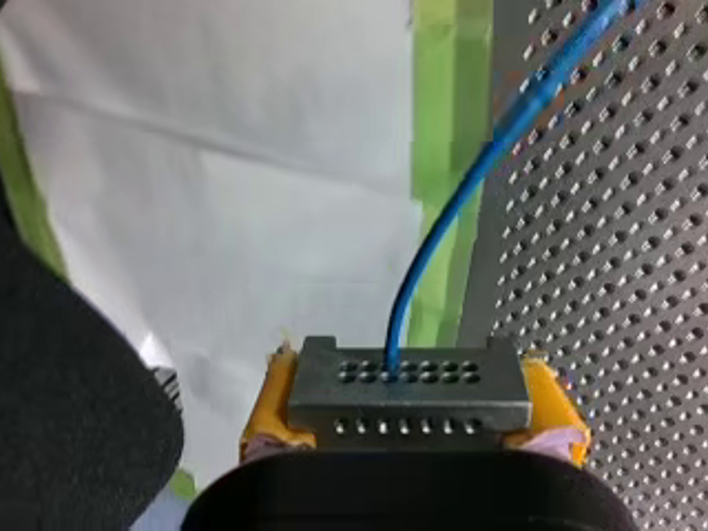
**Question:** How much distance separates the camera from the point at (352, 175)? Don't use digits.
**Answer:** forty-nine centimetres

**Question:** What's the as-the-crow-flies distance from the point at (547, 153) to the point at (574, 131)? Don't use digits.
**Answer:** two centimetres

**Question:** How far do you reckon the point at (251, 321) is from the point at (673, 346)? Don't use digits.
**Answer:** thirty-six centimetres

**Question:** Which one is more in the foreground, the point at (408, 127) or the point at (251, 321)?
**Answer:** the point at (408, 127)

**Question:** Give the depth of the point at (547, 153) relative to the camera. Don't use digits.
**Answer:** forty-two centimetres

